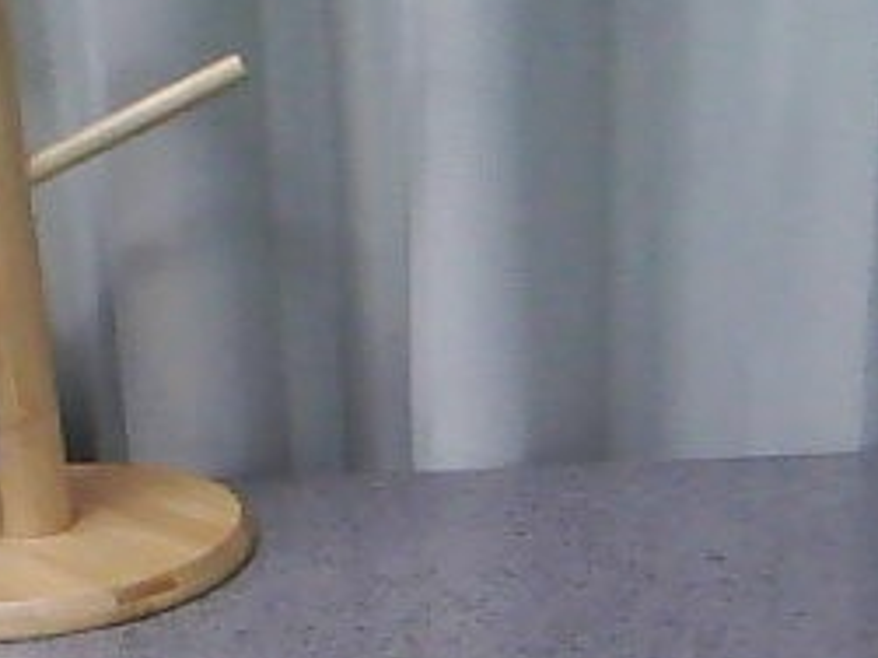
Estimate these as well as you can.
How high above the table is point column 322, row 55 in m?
Its height is 0.156 m.
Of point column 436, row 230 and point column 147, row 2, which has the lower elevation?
Point column 436, row 230 is lower.
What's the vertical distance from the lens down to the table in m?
The camera is at 0.215 m.
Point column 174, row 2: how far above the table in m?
It's 0.178 m up.
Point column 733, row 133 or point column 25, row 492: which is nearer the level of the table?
Point column 25, row 492 is lower.
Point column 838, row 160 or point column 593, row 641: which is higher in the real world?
It's point column 838, row 160.
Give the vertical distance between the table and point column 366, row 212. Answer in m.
Its height is 0.099 m.
